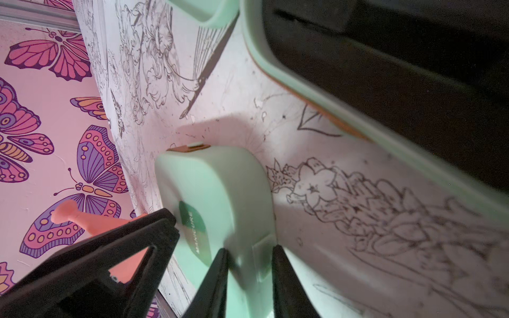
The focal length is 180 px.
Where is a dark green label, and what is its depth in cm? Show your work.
Pixel: (195, 230)
Edge pixels: (188, 205), (202, 261)
Span in the image = sqrt((202 - 188)^2 + (261 - 205)^2) = 58 px
True span: about 3.8 cm
Distance from the camera = focal length * true span / span in the image = 180 * 3.8 / 58 = 11.8 cm
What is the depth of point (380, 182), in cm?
6.1
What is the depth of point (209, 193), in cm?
9.2
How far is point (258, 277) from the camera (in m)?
0.091
